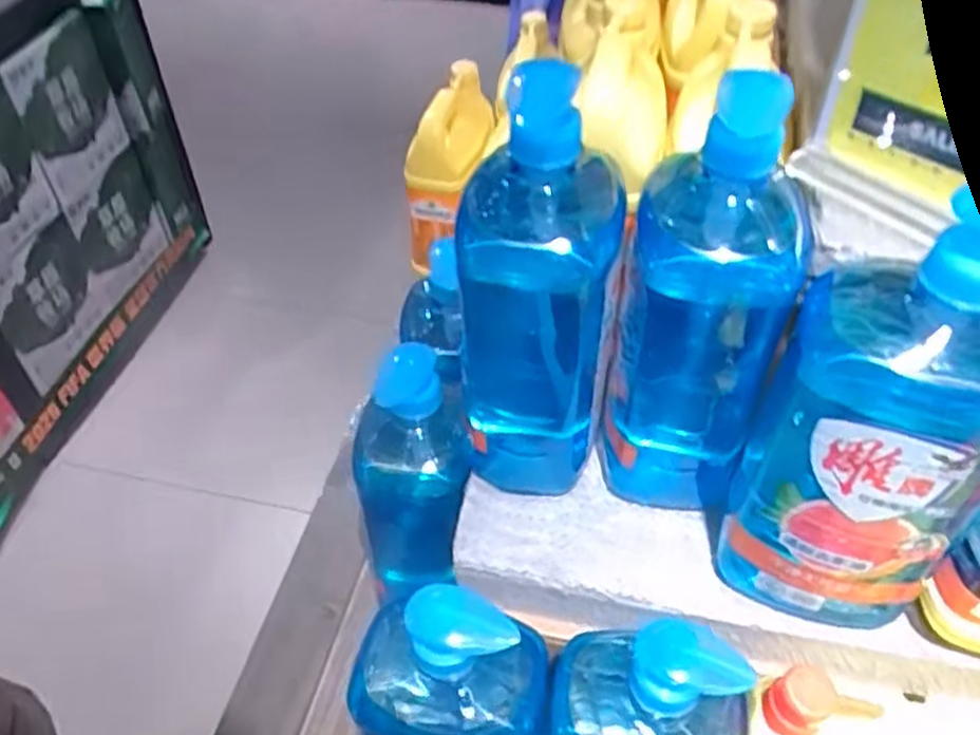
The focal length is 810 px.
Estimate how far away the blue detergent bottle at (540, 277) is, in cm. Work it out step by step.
Edge pixels: (565, 61), (496, 488)
Actual size: about 24.9 cm
Size in pixels = sqrt((565 - 496)^2 + (488 - 61)^2) = 433 px
Depth = focal length * actual size / size in pixels = 810 * 24.9 / 433 = 46.6 cm
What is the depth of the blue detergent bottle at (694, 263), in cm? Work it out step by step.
Edge pixels: (758, 69), (669, 509)
Actual size: about 25.4 cm
Size in pixels = sqrt((758 - 669)^2 + (509 - 69)^2) = 449 px
Depth = focal length * actual size / size in pixels = 810 * 25.4 / 449 = 45.8 cm
